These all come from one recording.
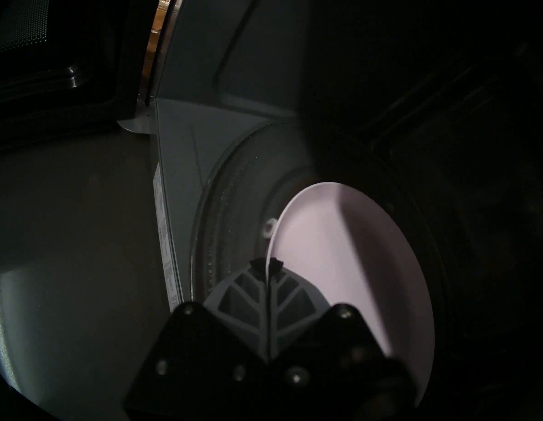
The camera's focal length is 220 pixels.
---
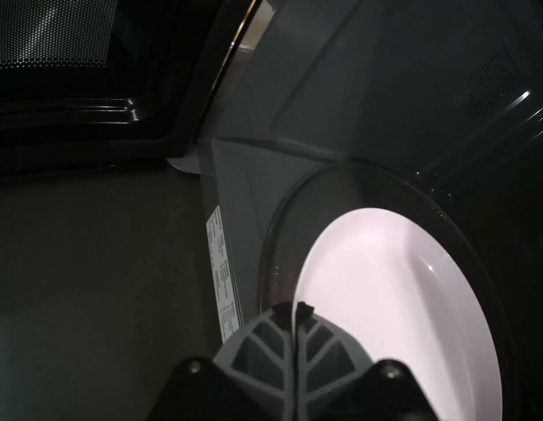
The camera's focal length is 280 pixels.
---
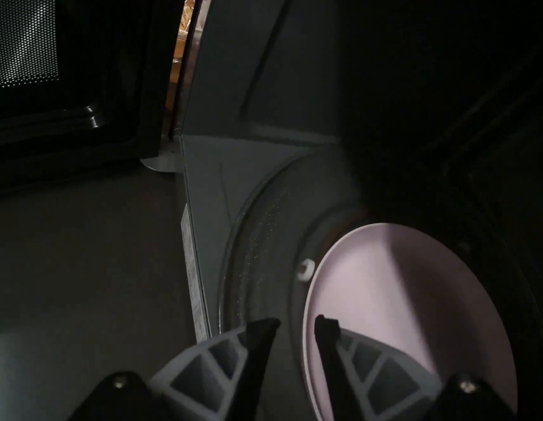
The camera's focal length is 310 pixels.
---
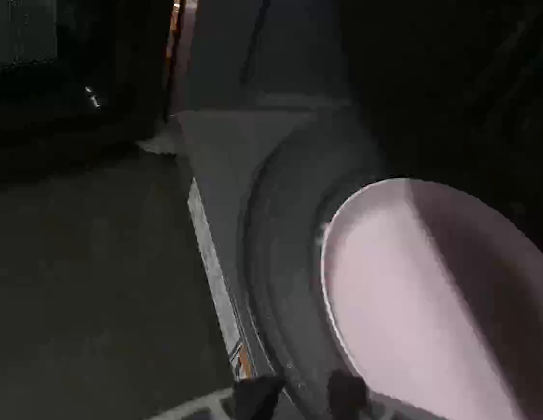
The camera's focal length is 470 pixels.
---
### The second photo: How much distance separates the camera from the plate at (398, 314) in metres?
~0.183 m

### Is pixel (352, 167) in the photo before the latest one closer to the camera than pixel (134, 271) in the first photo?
no

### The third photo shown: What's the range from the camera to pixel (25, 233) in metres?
~0.199 m

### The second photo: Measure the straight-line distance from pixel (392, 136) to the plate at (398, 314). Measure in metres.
~0.175 m

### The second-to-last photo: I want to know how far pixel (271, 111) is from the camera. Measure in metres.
~0.241 m

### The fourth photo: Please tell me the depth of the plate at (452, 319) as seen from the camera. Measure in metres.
~0.266 m

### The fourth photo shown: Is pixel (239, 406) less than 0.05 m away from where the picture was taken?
no

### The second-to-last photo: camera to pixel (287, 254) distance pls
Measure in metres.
~0.203 m

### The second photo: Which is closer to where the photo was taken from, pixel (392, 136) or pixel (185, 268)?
pixel (185, 268)

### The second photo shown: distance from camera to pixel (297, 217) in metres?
~0.192 m

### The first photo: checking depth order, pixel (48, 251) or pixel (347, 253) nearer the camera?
pixel (48, 251)

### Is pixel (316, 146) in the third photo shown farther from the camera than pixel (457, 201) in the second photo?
no

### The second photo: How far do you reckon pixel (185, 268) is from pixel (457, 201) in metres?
~0.350 m

